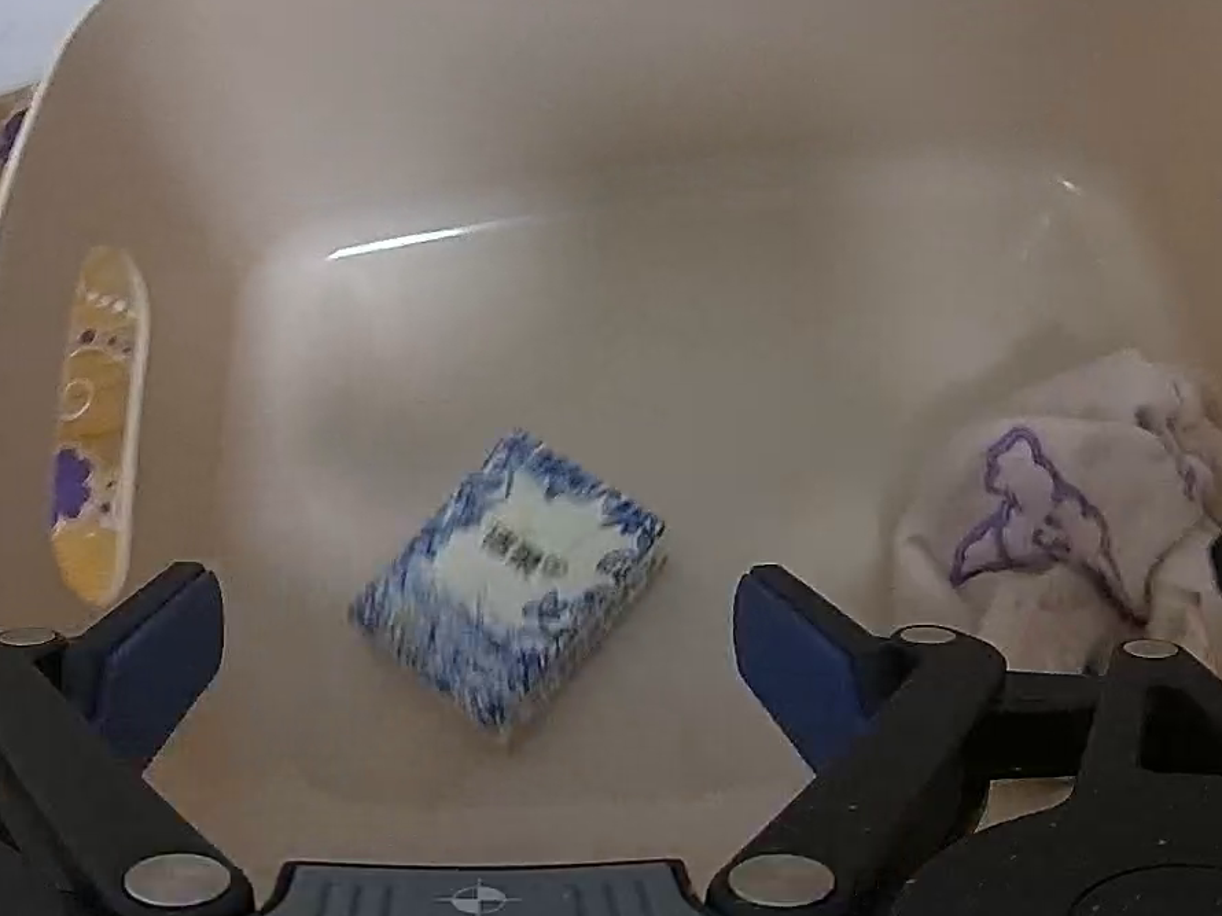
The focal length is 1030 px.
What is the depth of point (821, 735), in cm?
10.9
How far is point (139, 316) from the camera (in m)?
0.235
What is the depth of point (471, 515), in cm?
24.2
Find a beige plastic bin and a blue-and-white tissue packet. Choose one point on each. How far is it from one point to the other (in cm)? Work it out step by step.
Beige plastic bin: at (759, 17), depth ≈ 24.8 cm
Blue-and-white tissue packet: at (512, 582), depth ≈ 23.1 cm
Offset across the image ≈ 15.3 cm
Depth offset = 24.8 - 23.1 = 1.7 cm
Straight-line distance = √(offset across the image² + depth offset²) = √(15.3² + 1.7²) = 15.4 cm
